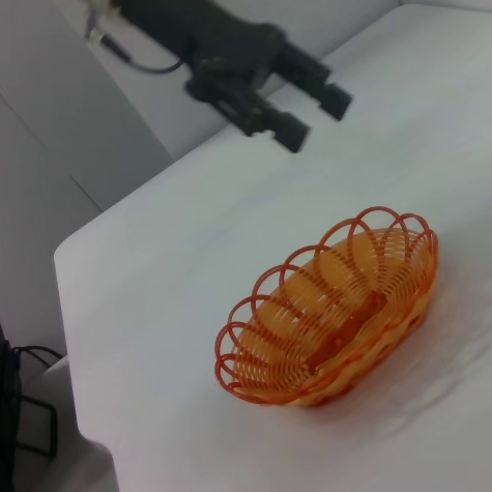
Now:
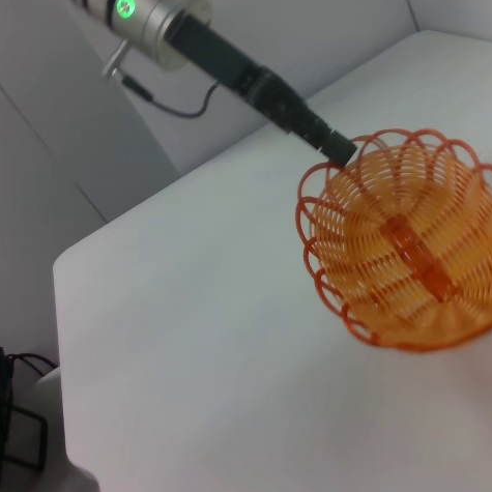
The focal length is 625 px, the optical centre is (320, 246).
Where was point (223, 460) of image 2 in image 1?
[230, 423]
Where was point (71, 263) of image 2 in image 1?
[71, 251]
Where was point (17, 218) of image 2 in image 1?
[13, 212]
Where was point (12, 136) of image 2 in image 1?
[4, 131]
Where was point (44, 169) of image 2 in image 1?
[37, 162]
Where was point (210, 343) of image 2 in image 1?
[212, 316]
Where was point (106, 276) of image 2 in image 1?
[106, 261]
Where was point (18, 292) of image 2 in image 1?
[19, 286]
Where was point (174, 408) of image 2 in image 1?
[180, 380]
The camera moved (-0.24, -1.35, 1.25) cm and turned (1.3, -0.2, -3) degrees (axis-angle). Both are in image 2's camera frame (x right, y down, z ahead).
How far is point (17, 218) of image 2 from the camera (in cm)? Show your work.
Match in image 1: (13, 212)
Lens distortion: small
Without the rotation = (13, 212) rotated by (-1.3, 0.2, 3) degrees = (18, 210)
Shift in y = 210 - 218 = -8 px, too small to triangulate
Estimated depth ≈ 115.0 cm
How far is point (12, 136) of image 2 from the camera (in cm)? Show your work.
Match in image 1: (4, 131)
Lens distortion: small
Without the rotation = (4, 131) rotated by (-1.3, 0.2, 3) degrees = (14, 130)
Shift in y = 130 - 136 = -6 px, too small to triangulate
Estimated depth ≈ 109.0 cm
